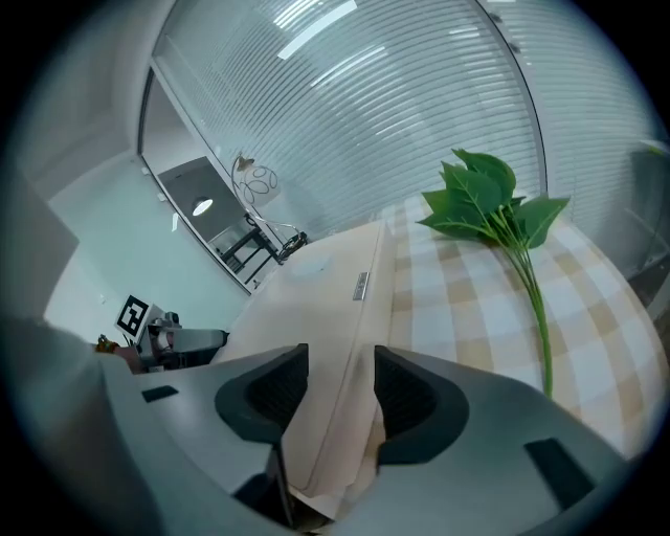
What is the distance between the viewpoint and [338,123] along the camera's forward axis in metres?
0.386

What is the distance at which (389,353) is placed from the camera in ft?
0.271

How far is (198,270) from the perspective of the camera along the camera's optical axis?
1.185 metres

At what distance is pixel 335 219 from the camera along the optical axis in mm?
605

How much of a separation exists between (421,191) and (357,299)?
0.476 m

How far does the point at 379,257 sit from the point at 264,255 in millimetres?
2418

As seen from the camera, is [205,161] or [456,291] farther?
[205,161]

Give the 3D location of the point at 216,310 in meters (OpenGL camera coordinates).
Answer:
(-1.136, -0.419, -1.273)

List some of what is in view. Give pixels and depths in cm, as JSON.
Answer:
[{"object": "box", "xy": [324, 304], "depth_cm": 14.5}]

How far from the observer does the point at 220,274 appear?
134.1cm

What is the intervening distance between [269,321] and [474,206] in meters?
0.282

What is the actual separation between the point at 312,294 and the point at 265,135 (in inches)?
25.39

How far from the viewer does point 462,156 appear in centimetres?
15.0

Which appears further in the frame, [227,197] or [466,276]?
[227,197]

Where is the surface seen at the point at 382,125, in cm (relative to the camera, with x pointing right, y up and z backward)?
(13.6, 40.8, -35.5)

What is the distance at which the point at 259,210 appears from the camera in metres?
0.692

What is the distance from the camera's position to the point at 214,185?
2154mm

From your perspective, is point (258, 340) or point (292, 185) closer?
point (258, 340)
